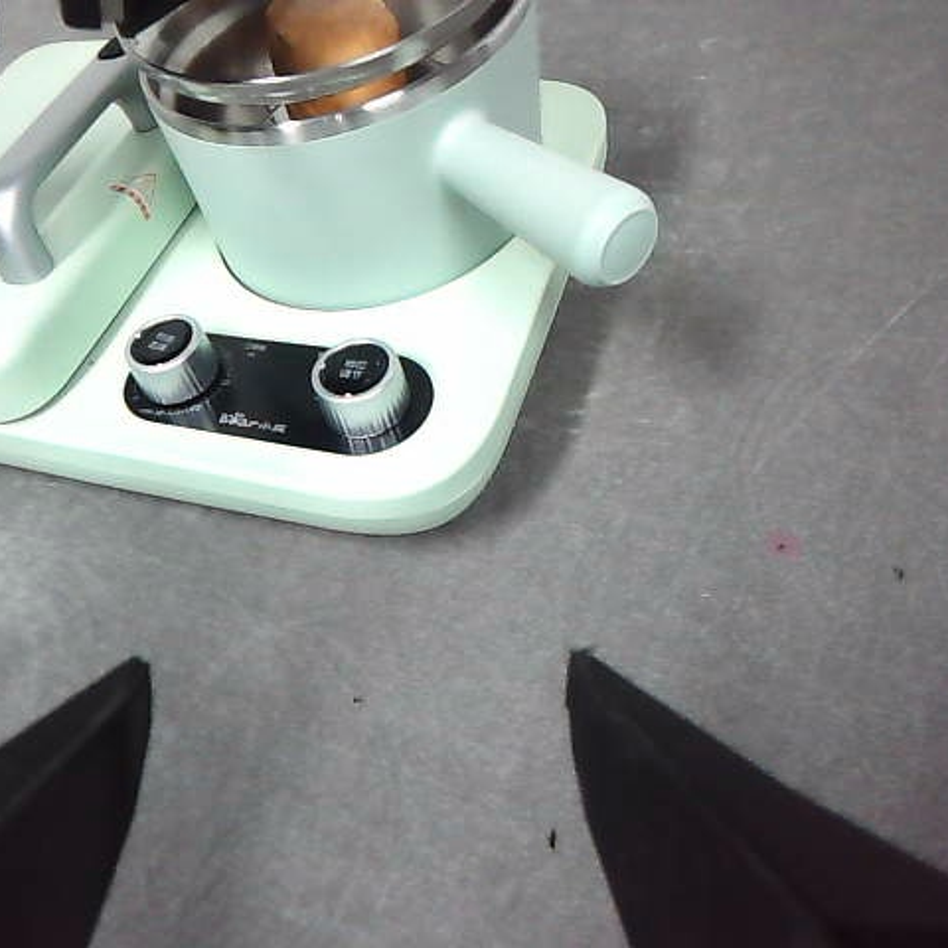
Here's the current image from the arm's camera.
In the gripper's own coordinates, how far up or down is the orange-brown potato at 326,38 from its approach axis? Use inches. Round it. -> Move 4 inches up.
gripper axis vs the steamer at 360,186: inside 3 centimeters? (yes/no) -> No.
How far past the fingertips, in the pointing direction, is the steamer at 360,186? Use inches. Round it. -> Looks like 9 inches.
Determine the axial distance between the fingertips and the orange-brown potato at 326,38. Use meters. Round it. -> Still 0.28 meters.
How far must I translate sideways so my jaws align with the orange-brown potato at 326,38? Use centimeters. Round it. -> 1 centimeter to the left.
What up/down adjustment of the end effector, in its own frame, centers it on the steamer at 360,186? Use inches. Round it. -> You'd move 2 inches up.
